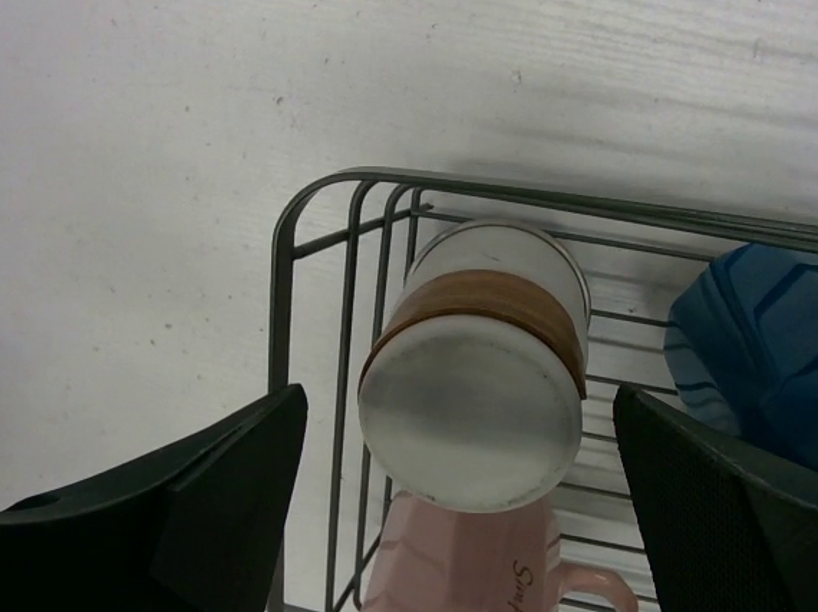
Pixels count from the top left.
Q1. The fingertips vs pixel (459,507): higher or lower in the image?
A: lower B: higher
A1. B: higher

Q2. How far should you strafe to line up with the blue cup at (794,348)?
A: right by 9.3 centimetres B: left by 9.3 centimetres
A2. A: right by 9.3 centimetres

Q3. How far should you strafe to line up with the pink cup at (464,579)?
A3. Right by 0.3 centimetres

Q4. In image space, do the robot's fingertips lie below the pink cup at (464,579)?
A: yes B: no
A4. B: no

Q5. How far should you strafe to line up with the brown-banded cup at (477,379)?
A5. Right by 0.6 centimetres

